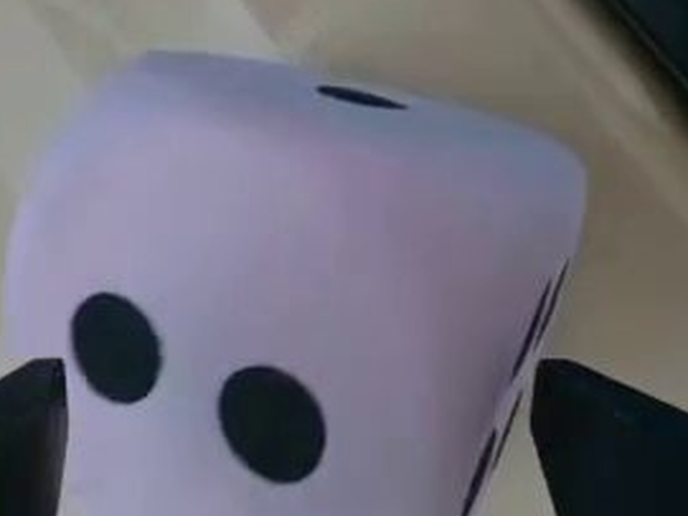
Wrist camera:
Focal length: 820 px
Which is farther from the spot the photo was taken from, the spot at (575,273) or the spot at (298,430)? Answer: spot at (575,273)
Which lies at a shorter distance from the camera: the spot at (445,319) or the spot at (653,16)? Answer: spot at (445,319)
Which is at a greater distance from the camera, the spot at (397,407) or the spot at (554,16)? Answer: spot at (554,16)
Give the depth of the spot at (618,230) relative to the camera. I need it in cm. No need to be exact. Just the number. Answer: 18
